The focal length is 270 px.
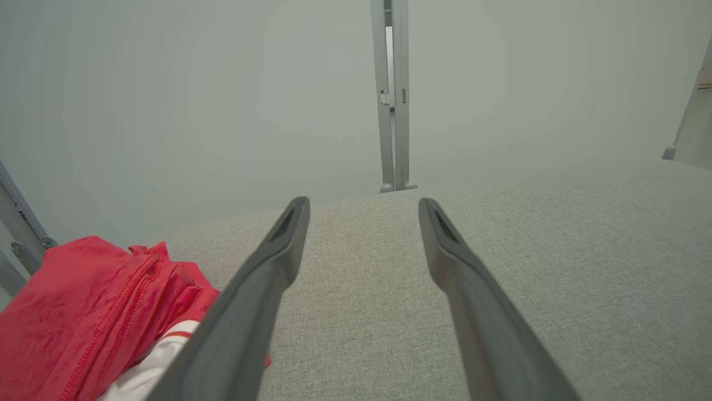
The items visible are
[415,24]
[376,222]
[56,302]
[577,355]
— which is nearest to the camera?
[56,302]

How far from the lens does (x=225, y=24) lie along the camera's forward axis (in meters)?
0.596

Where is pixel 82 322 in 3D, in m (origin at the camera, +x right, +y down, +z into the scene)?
(-0.188, 0.090, 0.177)

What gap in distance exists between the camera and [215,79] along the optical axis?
641 mm

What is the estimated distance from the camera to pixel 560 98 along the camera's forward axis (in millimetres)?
753

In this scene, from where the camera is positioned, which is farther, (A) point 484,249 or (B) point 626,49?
(B) point 626,49

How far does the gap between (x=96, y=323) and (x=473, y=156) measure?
0.839 m

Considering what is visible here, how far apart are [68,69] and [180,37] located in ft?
0.898

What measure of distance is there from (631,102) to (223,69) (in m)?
1.147

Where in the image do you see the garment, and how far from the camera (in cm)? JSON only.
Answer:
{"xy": [94, 318], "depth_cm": 18.1}

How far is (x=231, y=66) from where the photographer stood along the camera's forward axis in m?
0.634

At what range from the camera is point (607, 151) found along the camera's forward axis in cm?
84.7

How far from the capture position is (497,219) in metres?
0.366

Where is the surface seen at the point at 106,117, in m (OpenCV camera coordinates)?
(-0.607, -0.180, 0.642)

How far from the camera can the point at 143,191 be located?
0.735 m

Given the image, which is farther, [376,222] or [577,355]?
[376,222]

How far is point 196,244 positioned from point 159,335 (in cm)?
21.0

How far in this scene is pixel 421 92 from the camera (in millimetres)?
707
